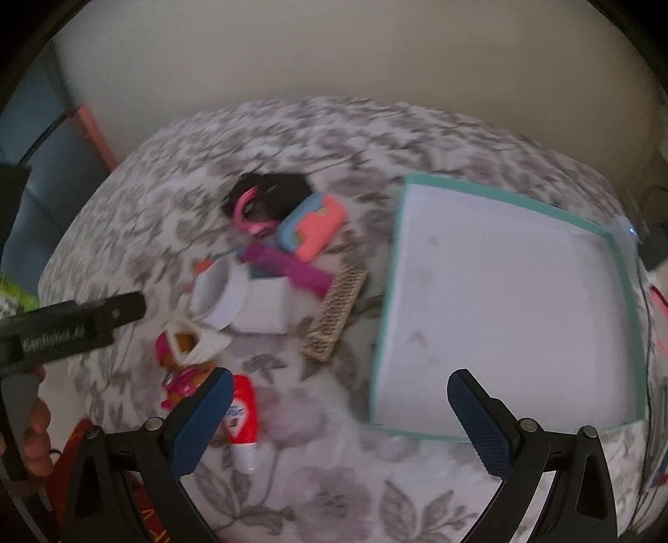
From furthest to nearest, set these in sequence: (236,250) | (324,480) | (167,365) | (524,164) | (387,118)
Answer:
(387,118)
(524,164)
(236,250)
(167,365)
(324,480)

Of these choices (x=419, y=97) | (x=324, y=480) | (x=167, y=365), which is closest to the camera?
(x=324, y=480)

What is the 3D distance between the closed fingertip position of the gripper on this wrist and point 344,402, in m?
0.063

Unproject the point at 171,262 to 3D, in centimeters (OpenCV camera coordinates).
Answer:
(-20.0, -3.7, 25.9)

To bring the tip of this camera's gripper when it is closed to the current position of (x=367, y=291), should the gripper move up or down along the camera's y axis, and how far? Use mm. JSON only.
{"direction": "up", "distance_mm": 39}

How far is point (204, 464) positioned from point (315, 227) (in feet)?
0.756

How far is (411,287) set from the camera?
209mm

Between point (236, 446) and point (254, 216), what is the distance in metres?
0.228

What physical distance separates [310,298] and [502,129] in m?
0.473

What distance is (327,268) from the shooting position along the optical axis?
230 mm

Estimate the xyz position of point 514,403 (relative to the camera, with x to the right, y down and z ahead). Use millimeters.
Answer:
(137, 85, 152)

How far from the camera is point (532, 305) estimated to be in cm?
18.6

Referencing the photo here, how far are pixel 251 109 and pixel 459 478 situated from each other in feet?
2.382

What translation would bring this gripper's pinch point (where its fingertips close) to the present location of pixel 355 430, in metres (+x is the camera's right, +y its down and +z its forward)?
(0.011, 0.060, 0.036)

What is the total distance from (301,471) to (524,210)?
328mm

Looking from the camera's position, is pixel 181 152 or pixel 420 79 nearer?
pixel 420 79

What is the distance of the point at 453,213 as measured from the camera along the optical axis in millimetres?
241

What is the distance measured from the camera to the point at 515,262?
20.8 centimetres

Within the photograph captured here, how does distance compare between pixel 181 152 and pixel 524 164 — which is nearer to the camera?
pixel 524 164

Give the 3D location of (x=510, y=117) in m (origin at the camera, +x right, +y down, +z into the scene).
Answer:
(0.350, -0.360, 0.340)

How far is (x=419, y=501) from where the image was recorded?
0.432 ft

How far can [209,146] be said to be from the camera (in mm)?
398

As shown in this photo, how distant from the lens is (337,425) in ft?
0.550

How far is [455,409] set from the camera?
9.3 centimetres

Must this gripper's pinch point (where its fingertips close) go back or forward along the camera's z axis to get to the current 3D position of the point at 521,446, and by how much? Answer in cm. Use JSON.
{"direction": "back", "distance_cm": 7.6}

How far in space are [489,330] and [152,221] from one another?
1.481ft

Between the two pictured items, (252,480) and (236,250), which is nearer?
(252,480)
